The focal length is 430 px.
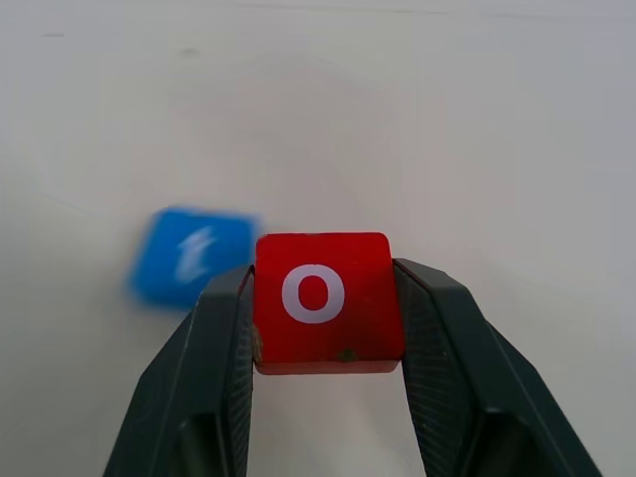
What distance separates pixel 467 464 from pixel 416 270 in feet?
0.127

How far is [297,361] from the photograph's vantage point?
0.289 feet

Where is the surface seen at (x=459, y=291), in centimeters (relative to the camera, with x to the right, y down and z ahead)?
(2.5, 0.9, 7.7)

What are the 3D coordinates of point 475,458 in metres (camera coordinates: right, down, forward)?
(0.023, 0.032, 0.062)

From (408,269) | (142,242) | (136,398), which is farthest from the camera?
(142,242)

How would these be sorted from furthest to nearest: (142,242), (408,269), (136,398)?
(142,242) → (408,269) → (136,398)

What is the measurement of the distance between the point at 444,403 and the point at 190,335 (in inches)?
1.62

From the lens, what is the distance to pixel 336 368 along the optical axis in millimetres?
90

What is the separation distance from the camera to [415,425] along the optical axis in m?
0.083

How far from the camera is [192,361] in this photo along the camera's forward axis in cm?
6.3

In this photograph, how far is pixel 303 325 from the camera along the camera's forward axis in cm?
9.1

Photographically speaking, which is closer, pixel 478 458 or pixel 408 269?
pixel 478 458

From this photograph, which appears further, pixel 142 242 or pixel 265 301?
pixel 142 242

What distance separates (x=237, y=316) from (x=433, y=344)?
0.108 ft

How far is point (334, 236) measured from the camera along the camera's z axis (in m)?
0.102

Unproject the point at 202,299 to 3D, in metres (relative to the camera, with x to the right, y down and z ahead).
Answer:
(-0.021, 0.011, 0.077)

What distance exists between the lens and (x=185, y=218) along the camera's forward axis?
13.2 cm

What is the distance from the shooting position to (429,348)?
73 millimetres

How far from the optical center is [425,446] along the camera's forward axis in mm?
75

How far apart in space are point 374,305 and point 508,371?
3.4 cm

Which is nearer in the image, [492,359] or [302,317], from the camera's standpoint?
[492,359]

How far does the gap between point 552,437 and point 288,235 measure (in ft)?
0.214
